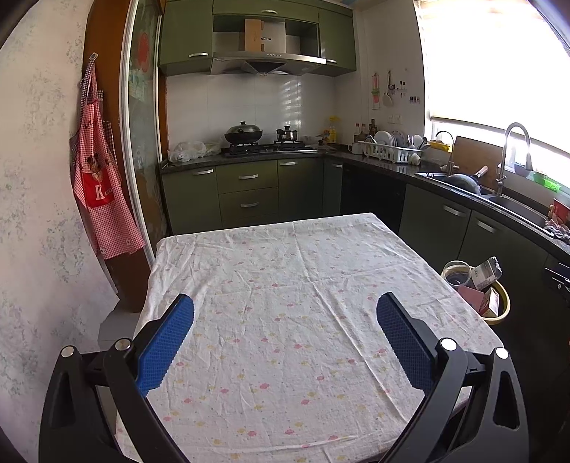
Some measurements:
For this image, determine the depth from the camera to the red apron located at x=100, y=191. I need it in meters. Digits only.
0.8
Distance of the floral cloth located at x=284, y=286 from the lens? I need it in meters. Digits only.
0.4
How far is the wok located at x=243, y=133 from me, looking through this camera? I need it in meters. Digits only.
1.6
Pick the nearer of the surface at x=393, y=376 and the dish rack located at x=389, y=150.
surface at x=393, y=376
